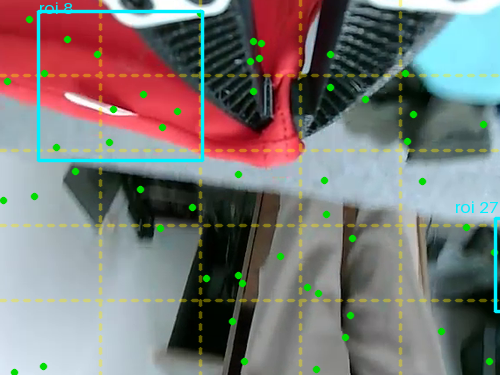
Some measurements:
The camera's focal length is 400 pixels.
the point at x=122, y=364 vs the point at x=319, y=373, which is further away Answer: The point at x=122, y=364
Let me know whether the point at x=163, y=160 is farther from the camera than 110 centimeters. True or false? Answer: False
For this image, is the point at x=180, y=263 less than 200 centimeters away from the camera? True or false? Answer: True
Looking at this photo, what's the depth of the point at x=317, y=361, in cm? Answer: 65.1 centimeters
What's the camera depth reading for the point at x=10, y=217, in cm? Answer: 87.4 centimeters
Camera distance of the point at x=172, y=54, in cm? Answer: 9.0 centimeters
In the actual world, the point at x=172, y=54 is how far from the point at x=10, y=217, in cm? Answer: 93.0 centimeters
